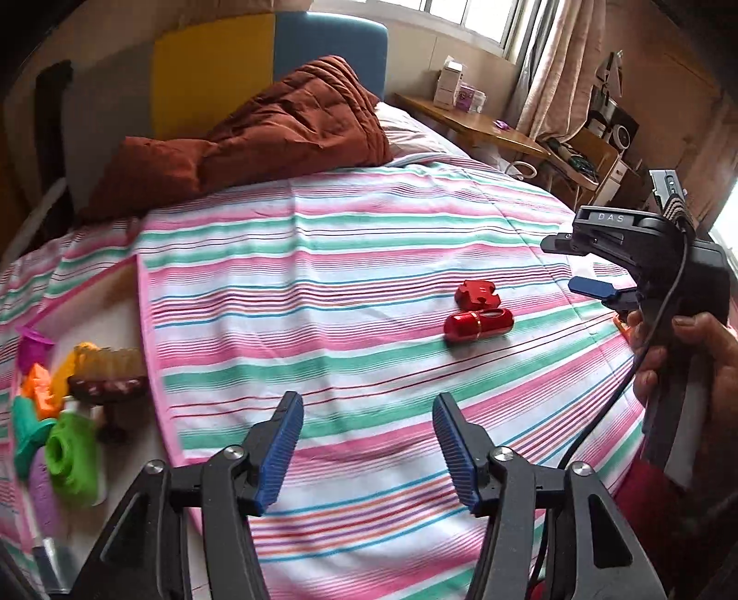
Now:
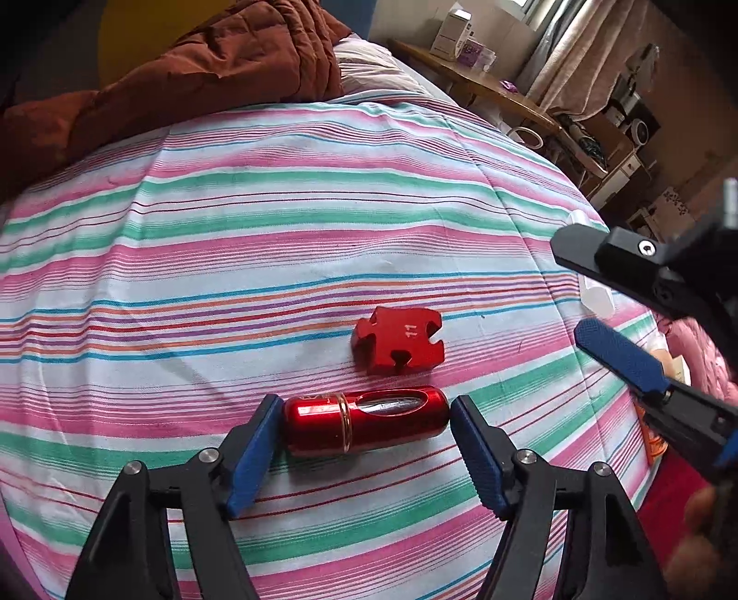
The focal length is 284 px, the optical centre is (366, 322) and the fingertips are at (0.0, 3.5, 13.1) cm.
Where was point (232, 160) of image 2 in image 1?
[353, 208]
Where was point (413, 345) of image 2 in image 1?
[485, 295]
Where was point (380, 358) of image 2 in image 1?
[473, 300]
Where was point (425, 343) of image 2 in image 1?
[490, 295]
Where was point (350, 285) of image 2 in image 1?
[446, 274]
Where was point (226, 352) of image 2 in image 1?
[396, 304]
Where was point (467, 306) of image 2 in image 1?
[504, 283]
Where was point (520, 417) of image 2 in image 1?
[545, 337]
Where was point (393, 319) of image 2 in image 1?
[473, 285]
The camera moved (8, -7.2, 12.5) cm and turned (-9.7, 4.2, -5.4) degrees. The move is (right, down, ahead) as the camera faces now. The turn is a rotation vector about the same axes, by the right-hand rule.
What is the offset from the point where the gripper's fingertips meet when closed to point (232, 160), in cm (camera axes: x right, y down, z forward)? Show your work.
Match in image 1: (353, 208)
Lens distortion: too large to triangulate
Estimated depth: about 17.6 cm
Right of the camera: about -10.4 cm
Down from the camera: about -12.5 cm
Offset = (right, down, depth) - fingertips = (-10.4, -12.5, 17.6) - (0.0, 3.5, 13.1) = (-10.4, -16.0, 4.5) cm
Would the fingertips close on that exact spot? no
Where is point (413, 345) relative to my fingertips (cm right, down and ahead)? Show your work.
Match in image 1: (485, 295)
Lens distortion: small
With the camera's turn undone = (485, 295) rotated by (9.7, -4.2, 5.4) degrees = (468, 257)
Parallax in y = 257 - 345 = -88 px
Pixels from centre = 257 - 322 = -65 px
Depth = (focal length * move down - pixels from centre * move ahead) / parallax = (284 * (-7.2) - (-65) * 12.5) / (-88) = (-2044.8 - (-812.5)) / (-88) = -1232.3 / (-88) = 14.0 cm
Right of the camera = (x - centre x) * depth / focal length = (413 - 366) * 14.0 / 284 = 2.3 cm
Down from the camera = (y - centre y) * depth / focal length = (345 - 322) * 14.0 / 284 = 1.1 cm
Offset = (right, down, depth) - fingertips = (2.3, 1.1, 14.0) - (0.0, 3.5, 13.1) = (2.3, -2.4, 0.9) cm
Would the fingertips close on that exact spot? no
